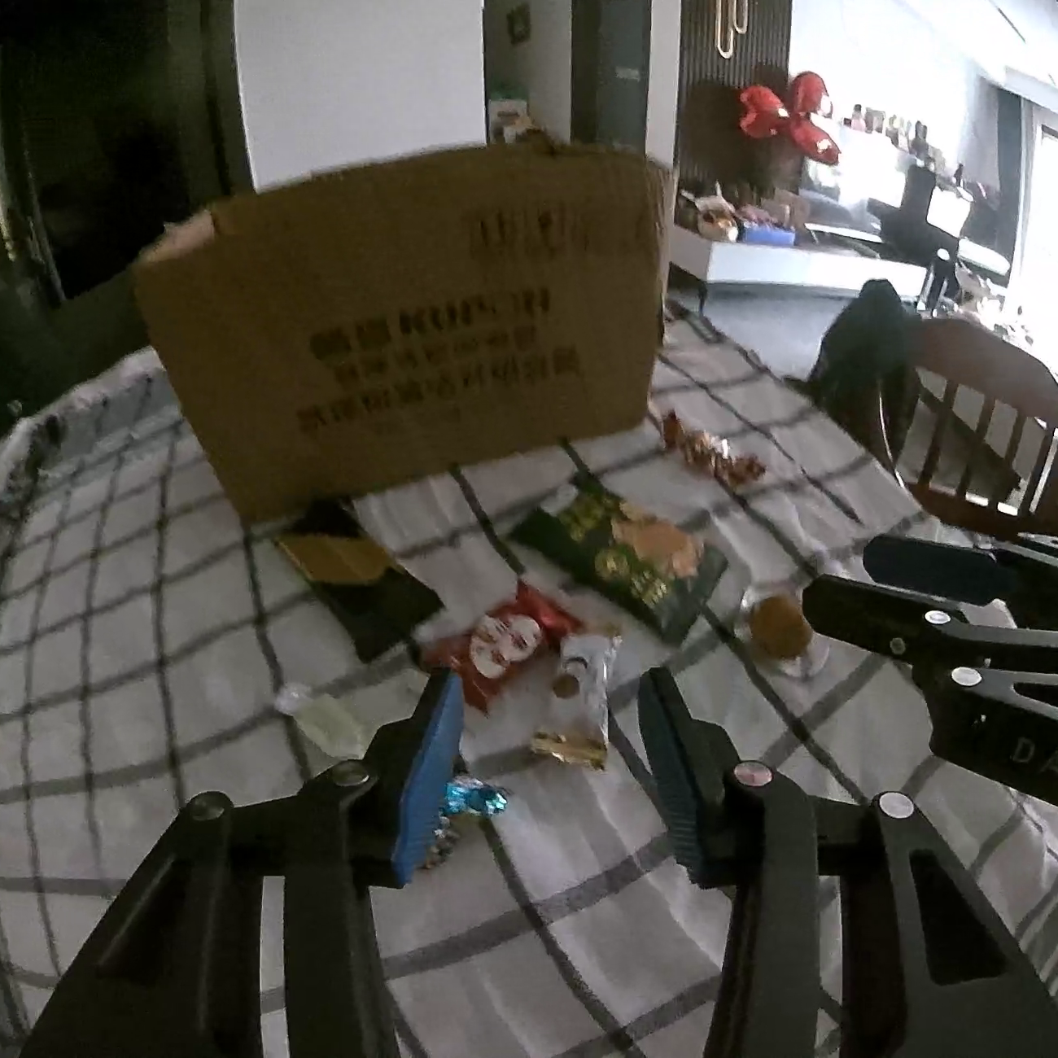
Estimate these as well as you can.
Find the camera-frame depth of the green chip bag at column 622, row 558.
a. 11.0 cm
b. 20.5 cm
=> b. 20.5 cm
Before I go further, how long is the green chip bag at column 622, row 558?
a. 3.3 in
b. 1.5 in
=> a. 3.3 in
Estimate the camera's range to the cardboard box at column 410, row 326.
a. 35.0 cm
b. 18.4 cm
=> b. 18.4 cm
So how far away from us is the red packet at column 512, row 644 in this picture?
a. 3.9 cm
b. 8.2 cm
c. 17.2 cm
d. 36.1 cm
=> c. 17.2 cm
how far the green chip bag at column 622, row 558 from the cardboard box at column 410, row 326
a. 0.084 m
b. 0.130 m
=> b. 0.130 m
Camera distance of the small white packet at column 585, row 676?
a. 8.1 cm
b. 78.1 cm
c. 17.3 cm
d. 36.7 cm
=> c. 17.3 cm
